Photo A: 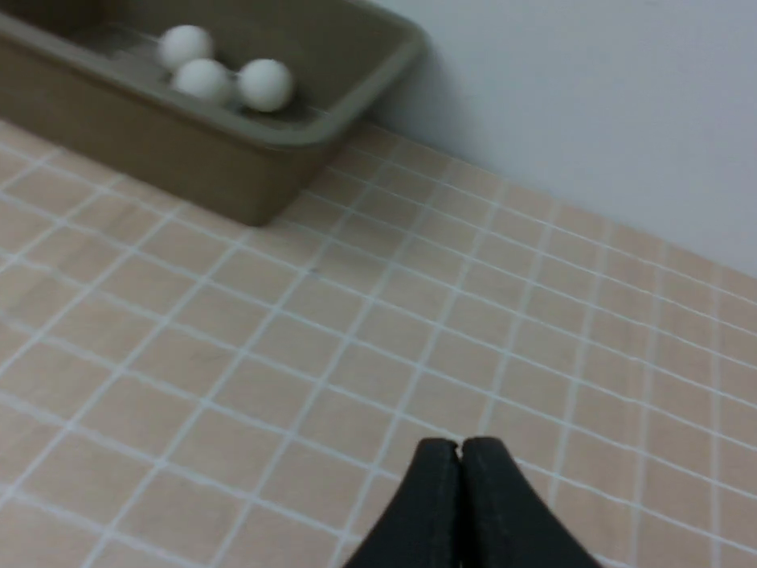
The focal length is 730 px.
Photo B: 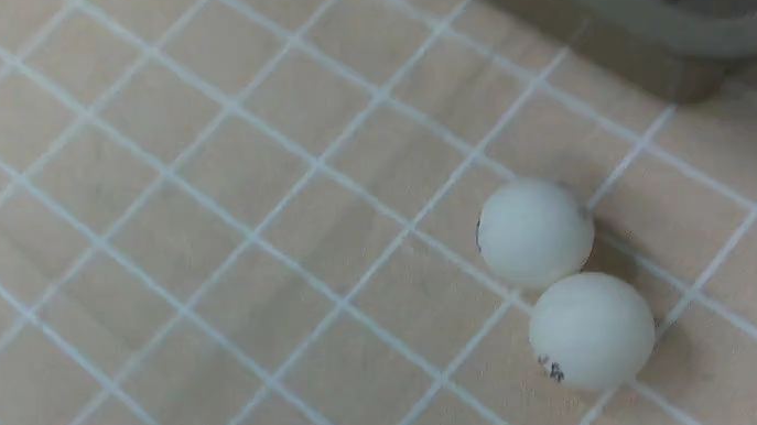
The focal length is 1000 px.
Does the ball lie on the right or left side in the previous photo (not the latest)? left
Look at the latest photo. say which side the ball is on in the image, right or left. right
